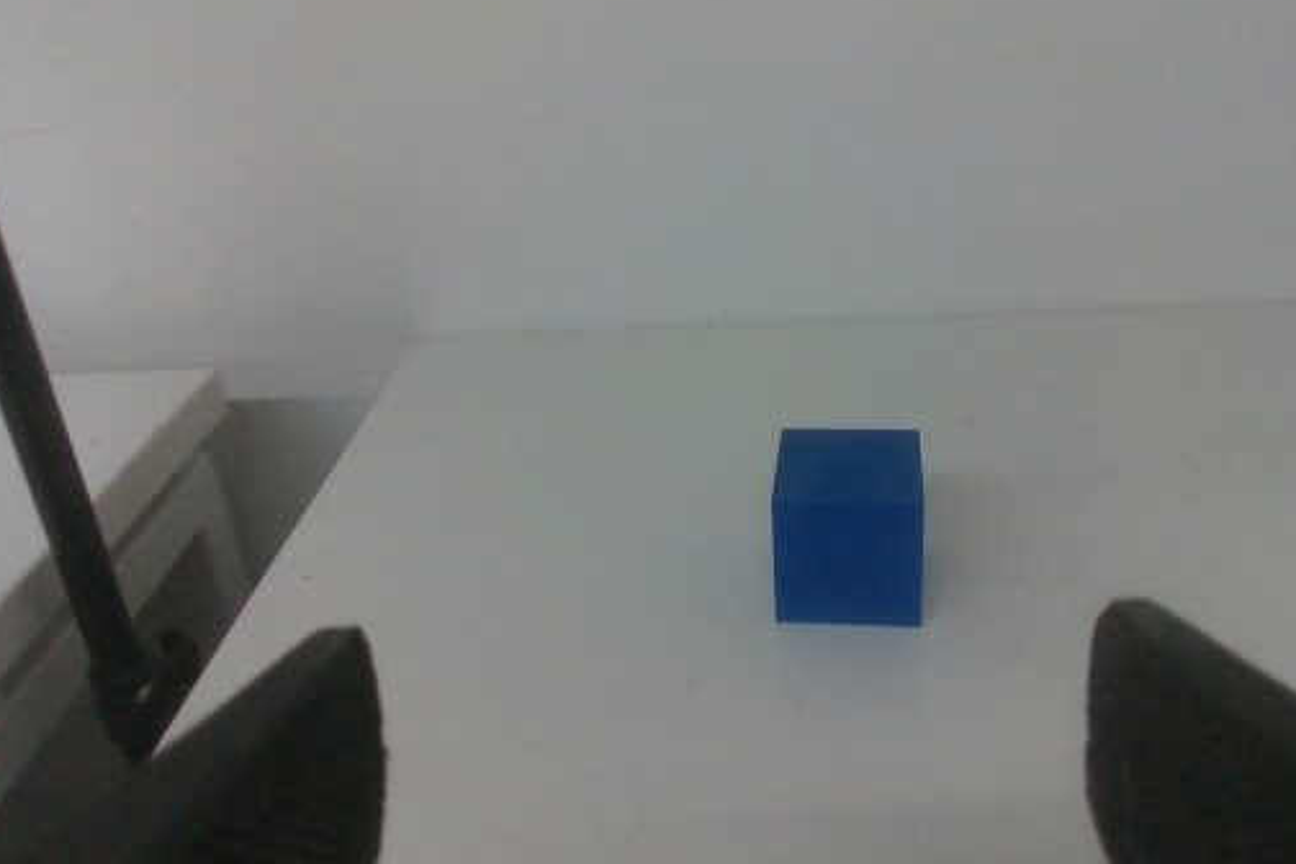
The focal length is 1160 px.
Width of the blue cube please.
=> 4.9 centimetres
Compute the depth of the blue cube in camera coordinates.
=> 38.5 centimetres
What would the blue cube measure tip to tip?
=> 6.9 centimetres
